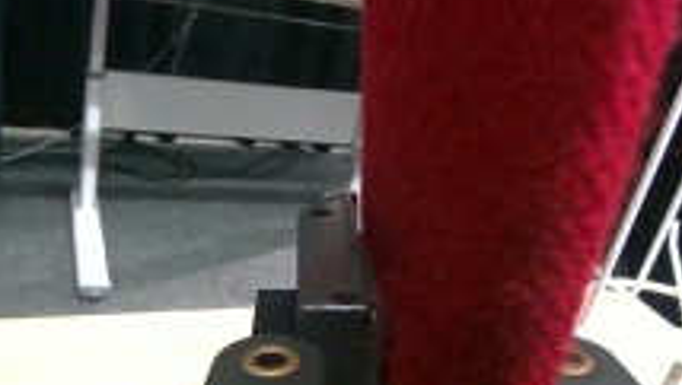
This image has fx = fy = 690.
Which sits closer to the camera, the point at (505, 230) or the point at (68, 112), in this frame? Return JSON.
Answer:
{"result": "point at (505, 230)"}
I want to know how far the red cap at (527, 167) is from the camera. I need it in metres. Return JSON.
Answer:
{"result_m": 0.06}
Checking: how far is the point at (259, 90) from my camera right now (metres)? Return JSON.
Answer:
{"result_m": 1.75}
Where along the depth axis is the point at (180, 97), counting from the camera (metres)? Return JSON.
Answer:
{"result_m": 1.69}
